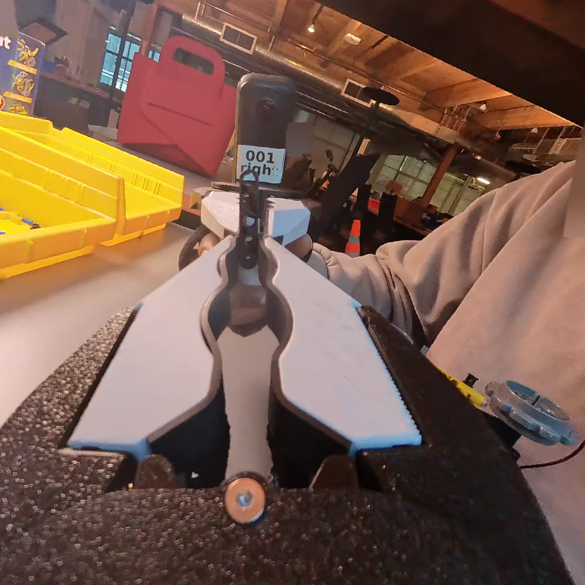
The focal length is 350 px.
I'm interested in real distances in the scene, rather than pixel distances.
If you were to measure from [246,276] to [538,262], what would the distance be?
27.1 cm

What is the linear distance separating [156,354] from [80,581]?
4.3 centimetres

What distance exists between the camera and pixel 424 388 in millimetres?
79

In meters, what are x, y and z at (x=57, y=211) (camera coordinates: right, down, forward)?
(-0.301, -0.103, 0.416)

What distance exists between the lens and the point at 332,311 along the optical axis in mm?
97

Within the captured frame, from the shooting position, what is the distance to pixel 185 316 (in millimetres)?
91

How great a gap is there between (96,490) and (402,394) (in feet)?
0.193

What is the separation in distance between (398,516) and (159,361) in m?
0.054

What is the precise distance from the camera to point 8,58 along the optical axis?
0.483 m

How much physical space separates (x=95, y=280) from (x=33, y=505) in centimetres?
37.0

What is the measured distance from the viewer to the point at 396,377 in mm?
81

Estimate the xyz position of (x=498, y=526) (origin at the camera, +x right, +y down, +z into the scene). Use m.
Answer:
(0.030, 0.035, 0.058)

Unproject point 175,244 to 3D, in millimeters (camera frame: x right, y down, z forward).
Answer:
(-203, -83, 585)

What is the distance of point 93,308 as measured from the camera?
32.7cm

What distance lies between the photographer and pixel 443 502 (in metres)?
0.060

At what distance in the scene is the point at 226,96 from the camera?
96.6cm

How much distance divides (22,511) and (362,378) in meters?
0.065

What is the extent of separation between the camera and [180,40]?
2.934ft
